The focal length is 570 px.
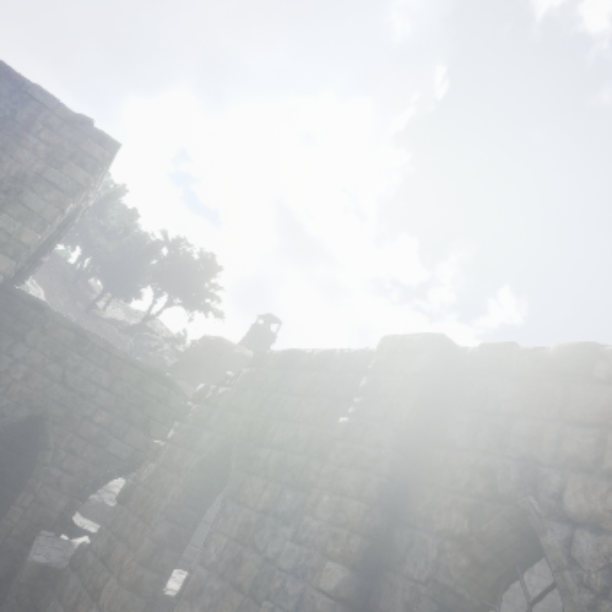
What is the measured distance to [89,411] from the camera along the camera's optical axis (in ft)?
54.8

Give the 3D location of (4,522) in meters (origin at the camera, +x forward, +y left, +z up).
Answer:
(15.83, 7.09, -4.98)

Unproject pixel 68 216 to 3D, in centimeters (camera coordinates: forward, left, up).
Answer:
(1793, 709, 285)

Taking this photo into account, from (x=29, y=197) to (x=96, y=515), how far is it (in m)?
13.5

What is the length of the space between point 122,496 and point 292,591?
24.2ft

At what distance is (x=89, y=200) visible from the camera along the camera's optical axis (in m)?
20.0

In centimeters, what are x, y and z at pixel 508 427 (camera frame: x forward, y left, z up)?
(658, -235, -134)

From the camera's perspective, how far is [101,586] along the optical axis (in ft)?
39.9

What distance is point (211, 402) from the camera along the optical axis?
13.3 meters

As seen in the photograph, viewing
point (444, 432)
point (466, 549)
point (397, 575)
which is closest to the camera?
point (466, 549)

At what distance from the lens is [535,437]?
6.22 m

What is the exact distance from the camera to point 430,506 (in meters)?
6.91

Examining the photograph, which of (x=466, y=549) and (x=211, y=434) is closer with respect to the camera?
(x=466, y=549)

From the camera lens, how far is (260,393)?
463 inches

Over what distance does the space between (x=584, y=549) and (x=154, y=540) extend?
8508 mm

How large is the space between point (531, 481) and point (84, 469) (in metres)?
13.4

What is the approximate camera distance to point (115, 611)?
11.3m

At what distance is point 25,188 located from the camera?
1547cm

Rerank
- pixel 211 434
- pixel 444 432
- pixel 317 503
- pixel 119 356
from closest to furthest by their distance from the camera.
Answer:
pixel 444 432, pixel 317 503, pixel 211 434, pixel 119 356

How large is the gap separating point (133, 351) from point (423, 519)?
38.8 metres

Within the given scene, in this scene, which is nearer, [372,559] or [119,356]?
[372,559]

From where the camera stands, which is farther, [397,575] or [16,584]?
[16,584]

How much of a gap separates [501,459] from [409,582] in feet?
5.32
